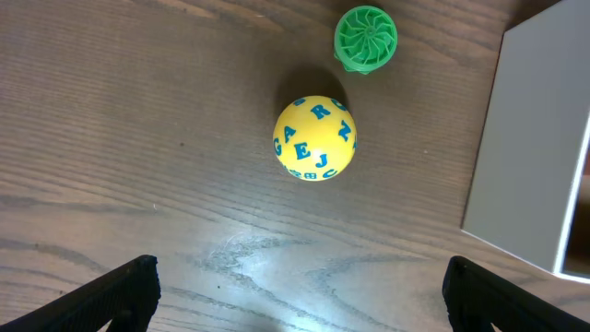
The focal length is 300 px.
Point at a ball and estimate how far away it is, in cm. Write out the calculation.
Pixel: (314, 137)
Endpoints: (314, 96), (314, 180)
Apparent span = 180 - 96 = 84 px
True span: about 6.1 cm
Distance from the camera = focal length * true span / apparent span = 300 * 6.1 / 84 = 21.8 cm
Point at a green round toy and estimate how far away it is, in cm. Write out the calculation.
Pixel: (365, 36)
Endpoints: (335, 40), (396, 40)
Apparent span = 396 - 335 = 61 px
True span: about 5.0 cm
Distance from the camera = focal length * true span / apparent span = 300 * 5.0 / 61 = 24.6 cm
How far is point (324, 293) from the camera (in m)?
0.280
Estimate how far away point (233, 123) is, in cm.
27.0
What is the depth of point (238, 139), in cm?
27.0
